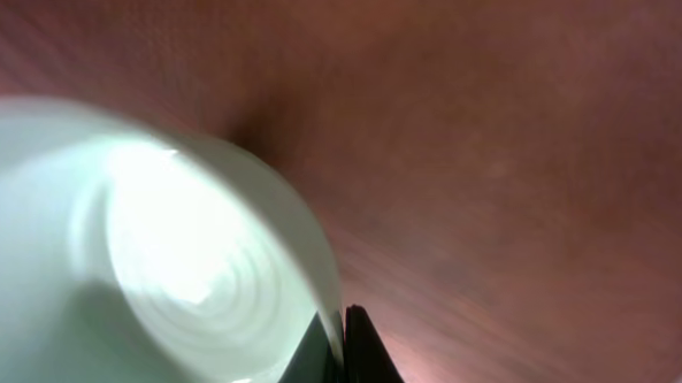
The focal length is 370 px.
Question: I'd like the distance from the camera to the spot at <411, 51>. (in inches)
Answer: 6.3 inches

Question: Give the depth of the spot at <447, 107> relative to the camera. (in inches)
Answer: 6.5 inches

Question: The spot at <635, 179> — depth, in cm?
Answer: 17.7 centimeters

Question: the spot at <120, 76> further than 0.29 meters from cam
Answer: nope

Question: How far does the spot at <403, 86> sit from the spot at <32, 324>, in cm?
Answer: 16.9 centimeters

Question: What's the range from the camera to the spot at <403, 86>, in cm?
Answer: 16.3 centimeters

